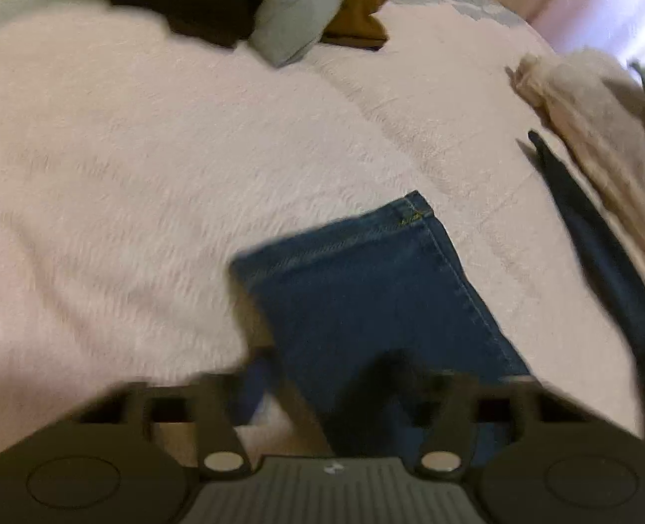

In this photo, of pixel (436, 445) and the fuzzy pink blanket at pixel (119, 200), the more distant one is the fuzzy pink blanket at pixel (119, 200).
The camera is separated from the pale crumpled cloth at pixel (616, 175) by 41.5 centimetres.
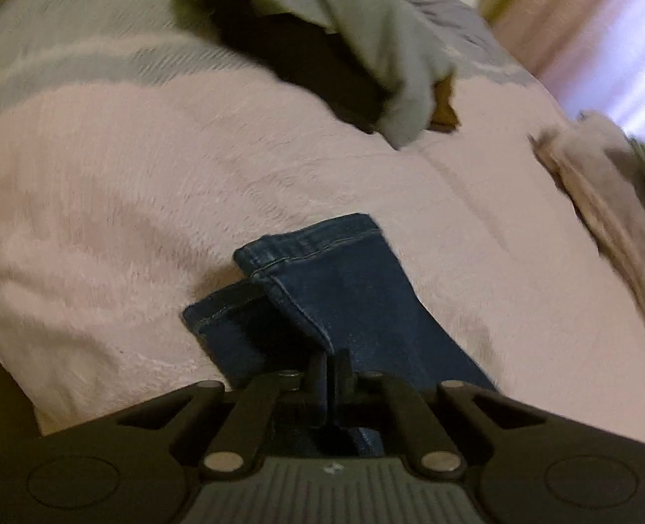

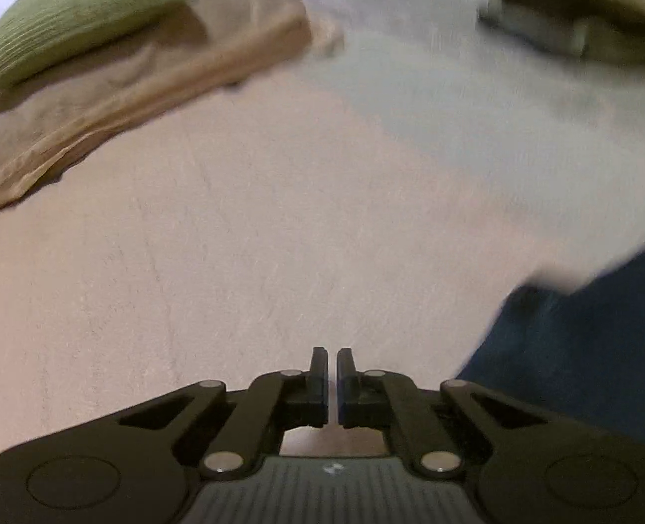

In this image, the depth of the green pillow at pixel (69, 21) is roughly 35.1 centimetres.
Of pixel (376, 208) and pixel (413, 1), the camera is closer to pixel (376, 208).
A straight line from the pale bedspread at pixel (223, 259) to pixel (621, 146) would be 35.9 centimetres long.
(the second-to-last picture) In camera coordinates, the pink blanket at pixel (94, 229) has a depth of 18.9 centimetres.
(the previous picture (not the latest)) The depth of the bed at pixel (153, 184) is 22.0 centimetres.
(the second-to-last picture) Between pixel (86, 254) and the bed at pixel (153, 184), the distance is 6.4 centimetres.
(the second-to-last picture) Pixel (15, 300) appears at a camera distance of 15.4 centimetres.
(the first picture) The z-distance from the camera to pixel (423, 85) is 31.1 centimetres.
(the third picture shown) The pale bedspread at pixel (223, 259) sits 24.3 centimetres from the camera.
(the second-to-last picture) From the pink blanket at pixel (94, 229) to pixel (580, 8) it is 192.0 centimetres.
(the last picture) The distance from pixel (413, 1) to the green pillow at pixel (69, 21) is 68.8 centimetres.
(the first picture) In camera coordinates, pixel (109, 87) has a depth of 16.3 centimetres.
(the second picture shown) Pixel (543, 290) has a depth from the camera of 38.2 centimetres.
